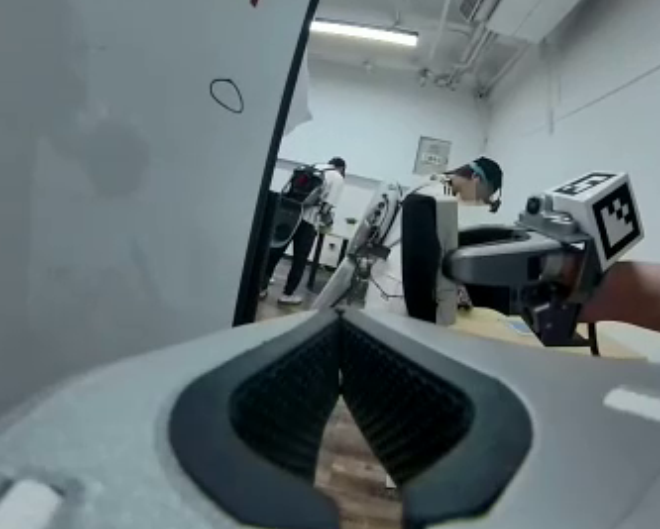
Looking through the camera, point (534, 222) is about 10.0 inches away.
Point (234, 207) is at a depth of 15.5 inches.
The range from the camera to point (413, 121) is 140.8 inches.
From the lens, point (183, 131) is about 10.7 inches away.
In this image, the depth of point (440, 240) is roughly 8.9 inches.
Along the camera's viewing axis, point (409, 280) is 9.3 inches out.
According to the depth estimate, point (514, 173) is 106.6 inches from the camera.
